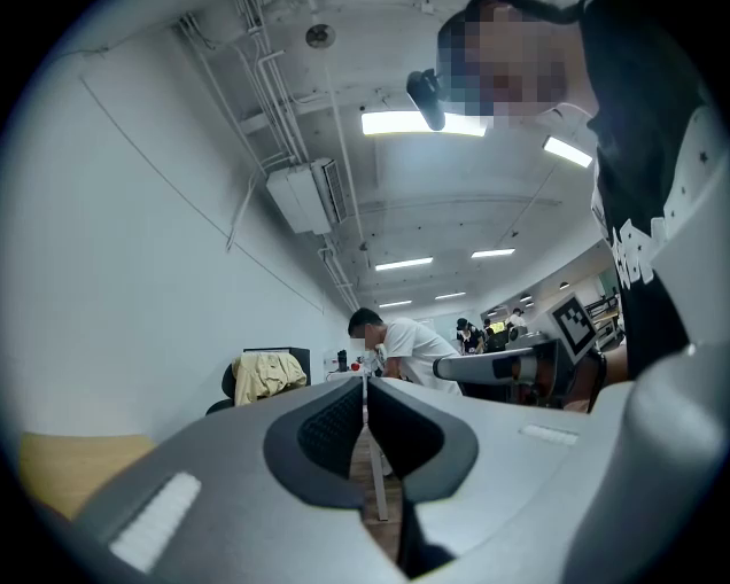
Give me the range from the camera to the spot at (x=349, y=215).
(A) 2.83 m
(B) 4.48 m

A

What is the distance between the spot at (x=492, y=251) and the spot at (x=333, y=183), measured point to point?
(A) 3.43 m
(B) 1.70 m

A

which is nearer, the spot at (x=492, y=251) or the spot at (x=507, y=272)
(A) the spot at (x=492, y=251)
(B) the spot at (x=507, y=272)

A

Find the depth of the spot at (x=381, y=133).
(A) 1.19 m
(B) 2.46 m
(C) 5.07 m
(D) 0.58 m

A

Work out how far the spot at (x=381, y=133) is from the spot at (x=349, y=215).
(A) 0.93 m
(B) 3.06 m
(C) 1.69 m

C

how about the spot at (x=436, y=304), is it farther than 2.8 m from the camera
(A) Yes
(B) No

A

how far the spot at (x=385, y=246) from the spot at (x=507, y=272)
(A) 5.24 m
(B) 20.60 m
(C) 40.86 m
(D) 10.39 m

A

